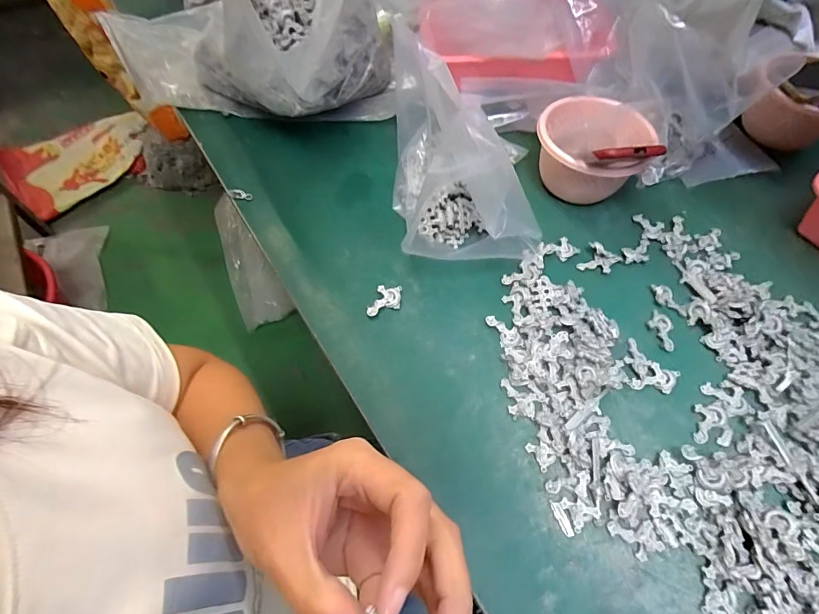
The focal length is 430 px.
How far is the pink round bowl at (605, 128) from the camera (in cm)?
57.1
